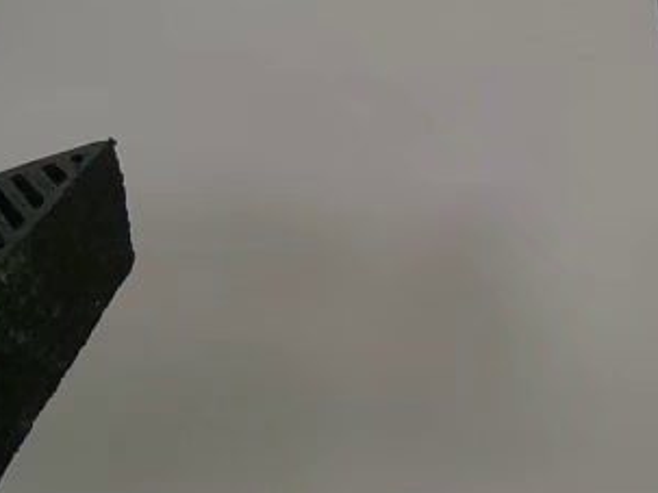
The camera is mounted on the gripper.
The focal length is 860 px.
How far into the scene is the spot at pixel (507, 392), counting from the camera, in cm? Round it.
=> 28 centimeters
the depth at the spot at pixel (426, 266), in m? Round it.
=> 0.31 meters
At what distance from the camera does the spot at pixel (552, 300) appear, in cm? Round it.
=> 30 centimeters
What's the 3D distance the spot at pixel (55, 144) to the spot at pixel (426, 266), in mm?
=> 163 millimeters
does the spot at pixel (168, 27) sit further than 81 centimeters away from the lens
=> no
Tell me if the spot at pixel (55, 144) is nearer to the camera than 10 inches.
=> no
